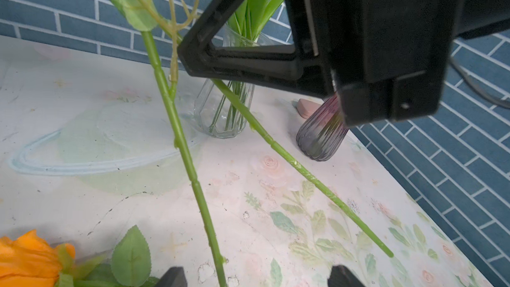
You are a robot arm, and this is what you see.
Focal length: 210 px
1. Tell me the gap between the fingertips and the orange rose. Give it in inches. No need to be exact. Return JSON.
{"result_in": 7}
